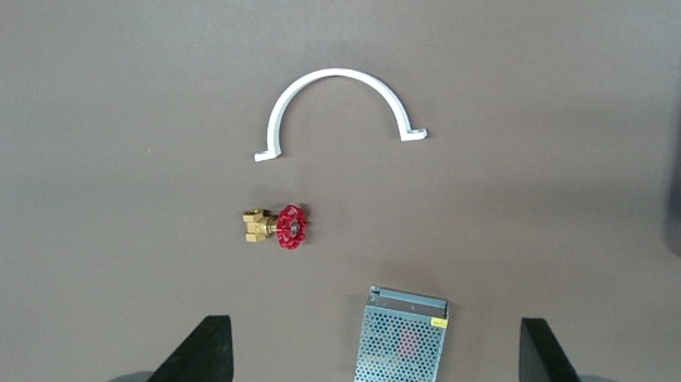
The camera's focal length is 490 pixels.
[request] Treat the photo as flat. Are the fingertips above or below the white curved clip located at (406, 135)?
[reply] below
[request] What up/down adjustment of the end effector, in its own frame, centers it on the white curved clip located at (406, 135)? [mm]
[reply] 56mm up
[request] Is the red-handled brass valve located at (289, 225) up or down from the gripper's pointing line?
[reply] down
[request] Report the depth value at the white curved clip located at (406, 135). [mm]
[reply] approx. 546mm
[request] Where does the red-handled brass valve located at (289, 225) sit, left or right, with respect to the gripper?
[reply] left
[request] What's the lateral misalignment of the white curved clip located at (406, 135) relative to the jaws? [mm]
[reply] 10mm to the right
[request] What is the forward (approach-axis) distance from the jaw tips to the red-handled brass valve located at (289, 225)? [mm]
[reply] approx. 395mm
